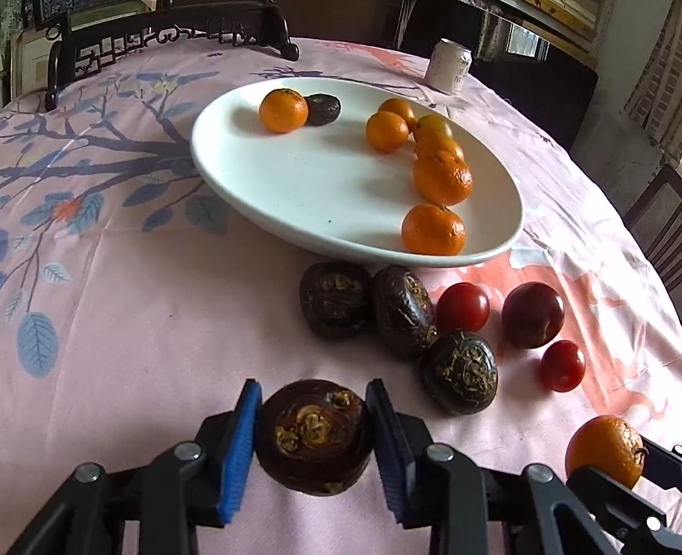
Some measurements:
[request] Estimate the distance that separates point [314, 144] and the deep purple plum @ [532, 313].
[reply] About 20.8 centimetres
[request] Estimate the distance that separates the pink cloth @ [100, 336] and the white oval platter @ [312, 196].
[reply] About 15.5 centimetres
[request] Estimate the distance that separates point [361, 529] and point [450, 381].
[reply] About 7.5 centimetres
[request] Estimate the distance that separates point [207, 223] and point [329, 166].
[reply] About 10.5 centimetres
[request] Estimate the distance that separates point [198, 44] and point [120, 507].
[reply] About 65.3 centimetres
[request] Which lies at a shorter distance from the camera: point [314, 144] or the pink cloth @ [100, 336]?
[reply] The pink cloth @ [100, 336]
